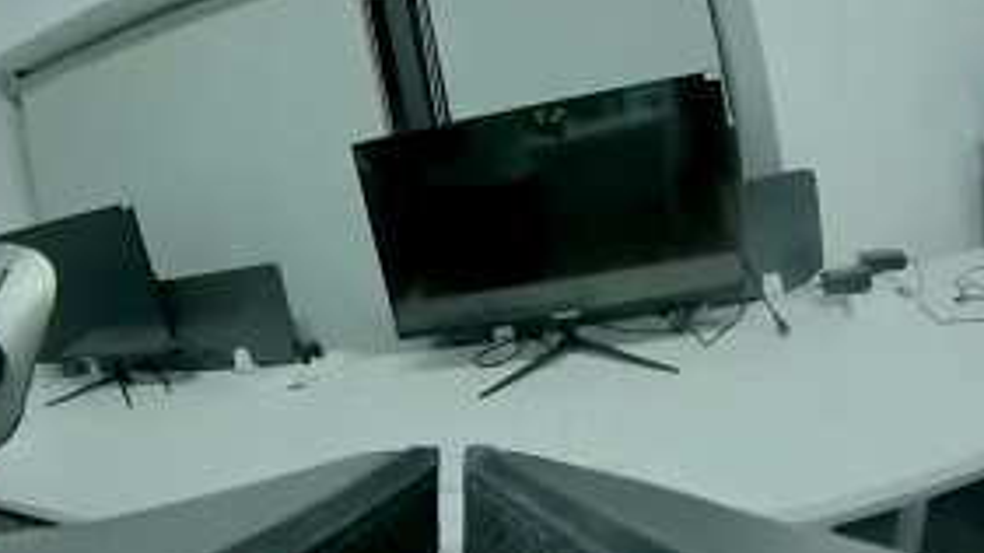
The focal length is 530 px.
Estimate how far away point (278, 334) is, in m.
1.18
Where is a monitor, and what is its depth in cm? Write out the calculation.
Location: (576, 211)
Edge pixels: (377, 244), (733, 185)
Size in the image = √((733 − 377)² + (244 − 185)²) = 361 px
Physical size ≈ 59.7 cm
Depth = focal length × physical size / size in the image = 530 × 59.7 / 361 = 87.6 cm
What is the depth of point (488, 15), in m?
1.26
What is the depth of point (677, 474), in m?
0.56
